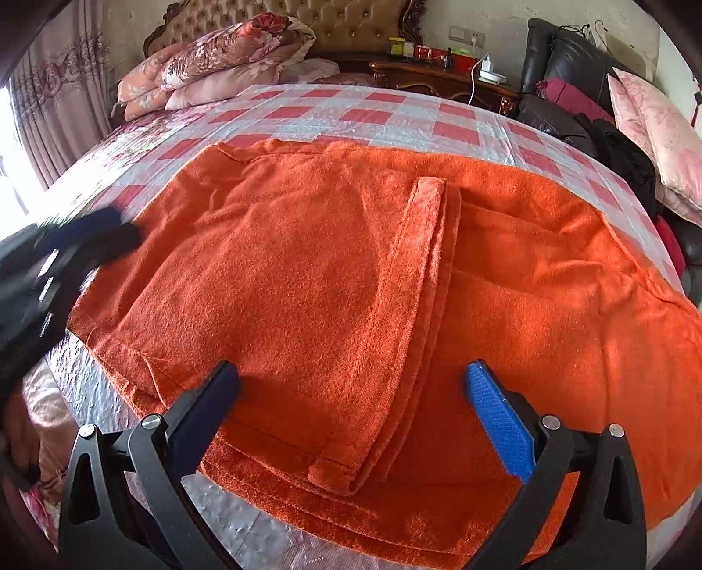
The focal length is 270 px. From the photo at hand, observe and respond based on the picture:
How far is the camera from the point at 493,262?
13.1 cm

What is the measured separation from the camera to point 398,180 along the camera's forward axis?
6.21 inches

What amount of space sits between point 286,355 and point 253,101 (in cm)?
45.6

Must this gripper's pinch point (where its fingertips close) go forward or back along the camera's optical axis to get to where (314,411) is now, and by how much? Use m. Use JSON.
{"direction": "back", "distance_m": 0.036}

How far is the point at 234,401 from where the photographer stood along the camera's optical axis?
0.094 metres

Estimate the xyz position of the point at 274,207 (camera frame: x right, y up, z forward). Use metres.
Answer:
(-0.048, 0.051, 0.154)

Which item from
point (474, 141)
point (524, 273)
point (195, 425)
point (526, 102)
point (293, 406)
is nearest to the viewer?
point (195, 425)

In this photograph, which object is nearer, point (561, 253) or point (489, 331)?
point (489, 331)

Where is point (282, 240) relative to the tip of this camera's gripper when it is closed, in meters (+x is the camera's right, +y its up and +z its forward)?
(-0.039, 0.063, 0.010)

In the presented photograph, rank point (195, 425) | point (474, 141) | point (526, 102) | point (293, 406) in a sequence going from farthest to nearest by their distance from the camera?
1. point (526, 102)
2. point (474, 141)
3. point (293, 406)
4. point (195, 425)

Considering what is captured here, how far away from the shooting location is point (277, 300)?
4.75 inches

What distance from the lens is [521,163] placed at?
0.227 meters

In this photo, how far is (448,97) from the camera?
2.431 feet

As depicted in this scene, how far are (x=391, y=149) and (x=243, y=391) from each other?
0.584 feet

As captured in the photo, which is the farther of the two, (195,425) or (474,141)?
(474,141)

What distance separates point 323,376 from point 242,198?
12.9 centimetres

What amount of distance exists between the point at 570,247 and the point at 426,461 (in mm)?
157

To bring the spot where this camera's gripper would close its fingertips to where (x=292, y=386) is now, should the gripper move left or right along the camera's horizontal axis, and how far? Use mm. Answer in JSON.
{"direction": "left", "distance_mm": 25}

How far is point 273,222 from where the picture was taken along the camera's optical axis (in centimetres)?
14.7

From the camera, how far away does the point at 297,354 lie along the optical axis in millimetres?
107

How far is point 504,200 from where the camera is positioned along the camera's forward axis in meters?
0.148

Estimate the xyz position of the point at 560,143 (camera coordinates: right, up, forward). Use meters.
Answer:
(0.343, 0.245, 0.298)

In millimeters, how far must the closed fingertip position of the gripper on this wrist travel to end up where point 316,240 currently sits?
67

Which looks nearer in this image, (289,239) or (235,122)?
(289,239)

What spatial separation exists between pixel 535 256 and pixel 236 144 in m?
0.300

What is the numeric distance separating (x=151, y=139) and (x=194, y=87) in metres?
0.333

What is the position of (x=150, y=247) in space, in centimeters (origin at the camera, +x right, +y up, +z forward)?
(-13.3, 2.9, 13.9)
